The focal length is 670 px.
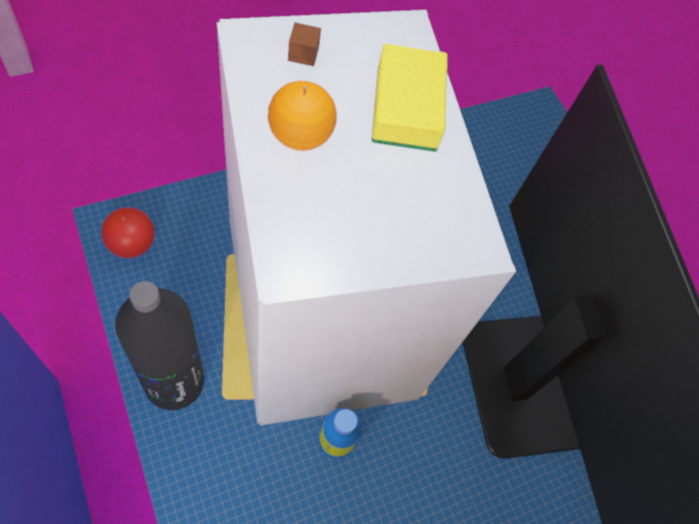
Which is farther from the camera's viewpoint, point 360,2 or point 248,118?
point 360,2

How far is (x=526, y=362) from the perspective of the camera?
38.55 inches

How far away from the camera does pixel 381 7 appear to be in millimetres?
2493

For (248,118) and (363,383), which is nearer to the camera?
(248,118)

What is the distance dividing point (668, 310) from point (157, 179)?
1644 mm

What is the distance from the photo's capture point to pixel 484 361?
1065 millimetres

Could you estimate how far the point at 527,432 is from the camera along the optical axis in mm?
1020

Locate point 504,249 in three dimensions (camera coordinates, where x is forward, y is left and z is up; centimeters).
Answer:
(65.9, -15.3, 1.2)

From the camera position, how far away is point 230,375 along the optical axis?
1.012 meters

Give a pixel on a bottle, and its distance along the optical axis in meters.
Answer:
(339,433), 0.895 meters

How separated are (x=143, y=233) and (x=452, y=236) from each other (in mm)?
566

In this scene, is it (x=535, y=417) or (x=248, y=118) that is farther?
(x=535, y=417)

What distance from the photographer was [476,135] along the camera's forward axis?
1293 mm

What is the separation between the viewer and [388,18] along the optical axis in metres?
0.788

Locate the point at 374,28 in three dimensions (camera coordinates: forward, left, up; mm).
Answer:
(778, -29, 272)

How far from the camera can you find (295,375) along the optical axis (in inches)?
31.71

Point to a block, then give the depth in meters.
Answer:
(303, 44), 0.712 meters

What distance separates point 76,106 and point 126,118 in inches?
6.46

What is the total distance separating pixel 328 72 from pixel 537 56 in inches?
77.08

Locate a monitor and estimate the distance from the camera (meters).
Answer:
(606, 335), 0.808 meters
